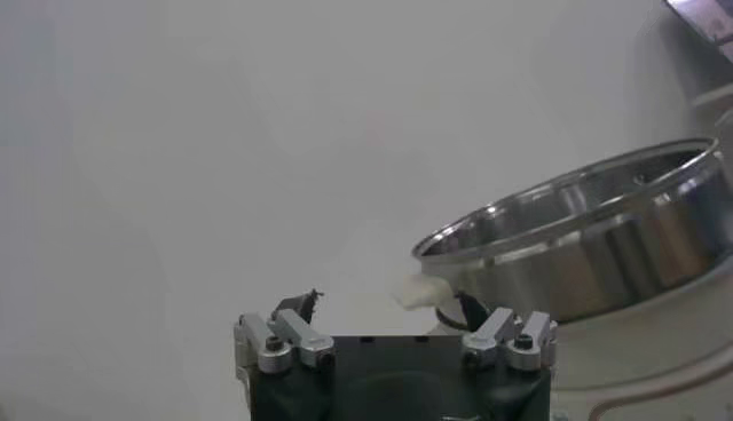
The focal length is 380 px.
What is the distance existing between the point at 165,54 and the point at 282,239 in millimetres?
353

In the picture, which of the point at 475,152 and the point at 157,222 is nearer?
the point at 157,222

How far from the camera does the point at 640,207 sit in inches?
9.78

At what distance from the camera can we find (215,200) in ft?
2.069

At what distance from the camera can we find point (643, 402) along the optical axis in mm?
261

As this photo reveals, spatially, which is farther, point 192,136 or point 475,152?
point 475,152

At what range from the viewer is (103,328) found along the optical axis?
1.946ft

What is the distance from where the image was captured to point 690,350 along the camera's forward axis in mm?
252

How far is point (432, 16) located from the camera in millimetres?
723

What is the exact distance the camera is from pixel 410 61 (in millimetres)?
715

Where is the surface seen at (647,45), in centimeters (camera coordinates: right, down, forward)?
(68.7, -41.0, 91.6)

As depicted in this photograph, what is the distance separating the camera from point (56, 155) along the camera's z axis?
56.0cm

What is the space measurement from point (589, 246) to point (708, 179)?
96 millimetres

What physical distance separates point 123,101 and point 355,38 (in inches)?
15.68

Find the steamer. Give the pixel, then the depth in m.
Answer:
(596, 233), 0.254 m

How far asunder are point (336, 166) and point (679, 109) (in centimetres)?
88.5

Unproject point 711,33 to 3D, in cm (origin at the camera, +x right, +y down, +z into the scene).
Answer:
(79.2, -41.1, 86.3)

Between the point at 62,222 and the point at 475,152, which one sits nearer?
the point at 62,222
